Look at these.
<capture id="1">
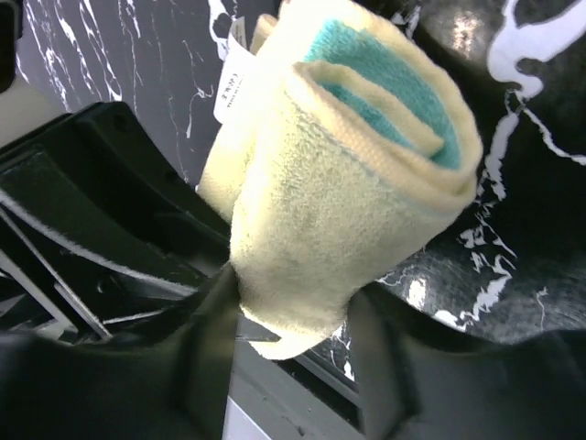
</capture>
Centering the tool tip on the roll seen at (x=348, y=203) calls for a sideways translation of 0.015 m right.
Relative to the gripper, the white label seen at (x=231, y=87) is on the left.
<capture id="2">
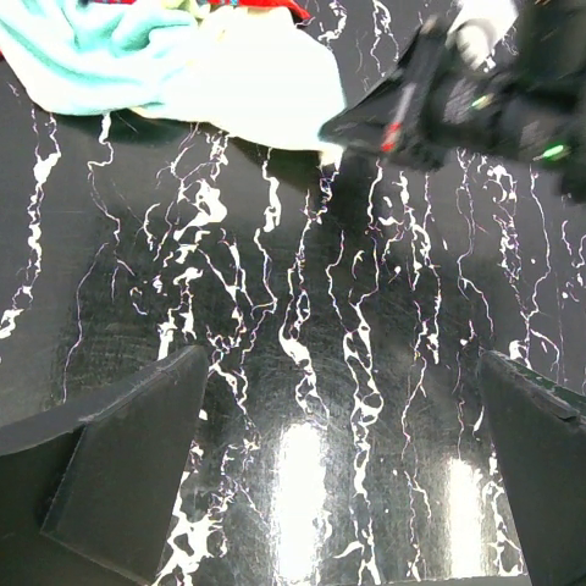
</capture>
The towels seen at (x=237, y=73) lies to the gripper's left.
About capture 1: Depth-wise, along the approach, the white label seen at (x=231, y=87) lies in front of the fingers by 0.084 m.
